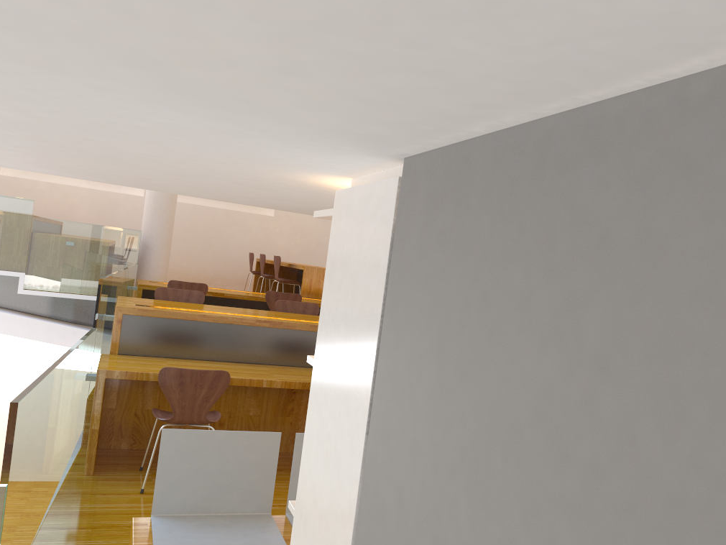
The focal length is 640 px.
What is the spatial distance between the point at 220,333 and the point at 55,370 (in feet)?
5.30

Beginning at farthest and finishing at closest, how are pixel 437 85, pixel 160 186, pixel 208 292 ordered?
pixel 208 292, pixel 160 186, pixel 437 85

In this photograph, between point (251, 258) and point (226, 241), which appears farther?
point (226, 241)

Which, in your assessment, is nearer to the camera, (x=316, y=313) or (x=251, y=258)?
(x=316, y=313)

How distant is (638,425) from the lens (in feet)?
1.68

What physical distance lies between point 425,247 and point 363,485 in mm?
407

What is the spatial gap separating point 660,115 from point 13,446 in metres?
2.28

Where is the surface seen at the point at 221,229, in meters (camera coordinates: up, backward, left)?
(0.75, -11.00, 2.45)

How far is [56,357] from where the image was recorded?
33.9 ft

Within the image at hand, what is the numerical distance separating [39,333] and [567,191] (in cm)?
711

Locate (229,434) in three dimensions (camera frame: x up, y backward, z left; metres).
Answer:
(-0.63, -2.47, 0.52)

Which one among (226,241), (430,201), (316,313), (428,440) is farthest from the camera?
(226,241)

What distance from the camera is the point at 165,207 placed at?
8870 millimetres

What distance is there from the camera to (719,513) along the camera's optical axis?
0.44 metres

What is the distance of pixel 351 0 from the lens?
45cm

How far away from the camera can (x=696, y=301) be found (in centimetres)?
47

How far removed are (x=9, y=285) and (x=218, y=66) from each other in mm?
7155

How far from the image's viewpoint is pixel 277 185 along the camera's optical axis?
1663 mm

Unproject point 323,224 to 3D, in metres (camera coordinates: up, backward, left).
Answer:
(0.87, -11.63, 0.73)

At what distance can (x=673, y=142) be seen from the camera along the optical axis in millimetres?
514

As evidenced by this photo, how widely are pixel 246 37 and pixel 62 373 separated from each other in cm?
281

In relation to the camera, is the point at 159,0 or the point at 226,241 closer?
the point at 159,0

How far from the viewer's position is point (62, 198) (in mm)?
10136
